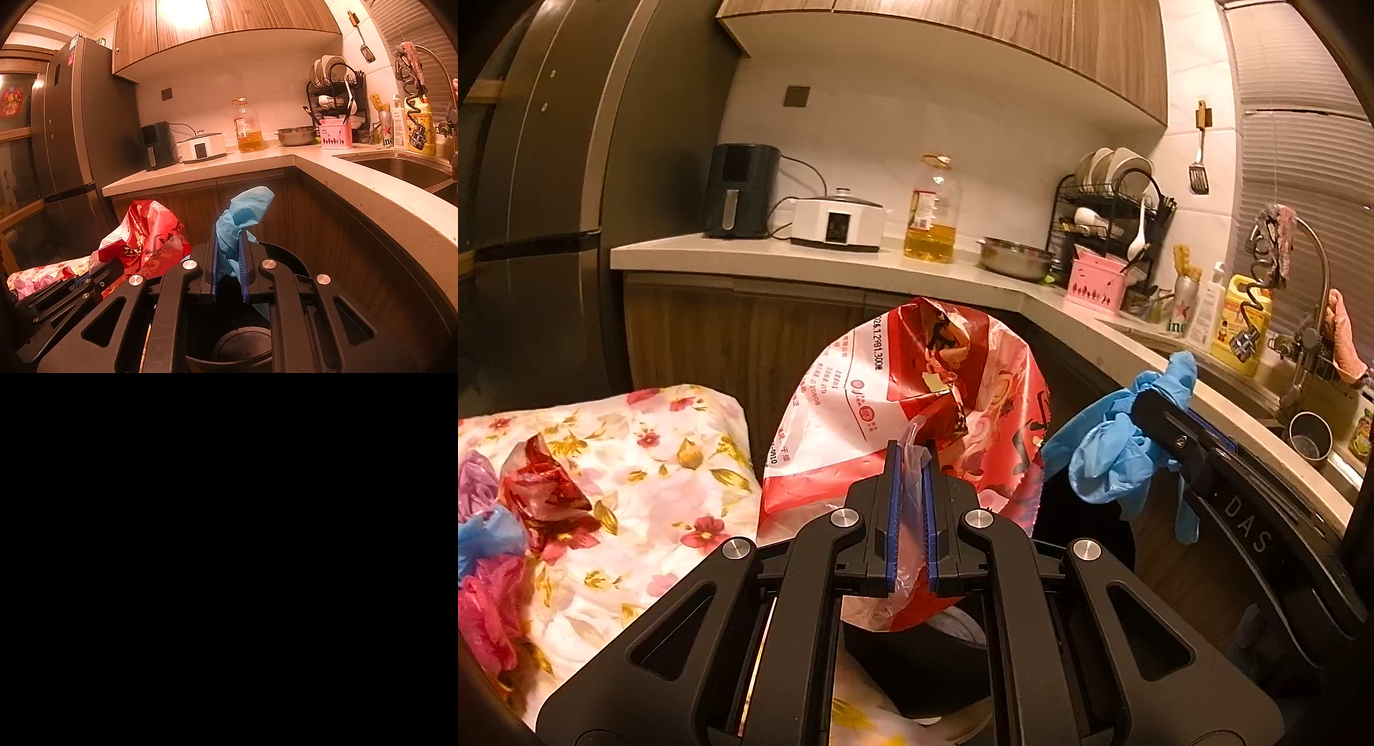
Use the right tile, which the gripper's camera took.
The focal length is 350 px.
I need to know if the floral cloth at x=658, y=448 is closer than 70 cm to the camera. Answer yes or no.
Yes.
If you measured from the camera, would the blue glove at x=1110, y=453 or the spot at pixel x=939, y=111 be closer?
The blue glove at x=1110, y=453.
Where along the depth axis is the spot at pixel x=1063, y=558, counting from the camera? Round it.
6 cm.
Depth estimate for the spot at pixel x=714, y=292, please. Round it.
67 cm.
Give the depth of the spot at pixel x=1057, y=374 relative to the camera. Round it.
62 cm.
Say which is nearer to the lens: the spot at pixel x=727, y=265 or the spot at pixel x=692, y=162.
The spot at pixel x=727, y=265.
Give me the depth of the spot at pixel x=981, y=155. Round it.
113 cm.
